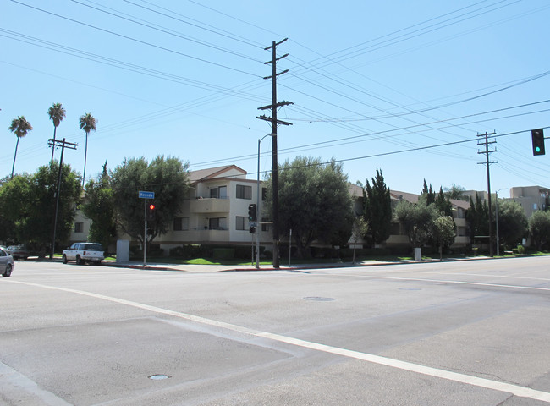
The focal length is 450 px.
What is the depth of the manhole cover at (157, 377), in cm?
536.3
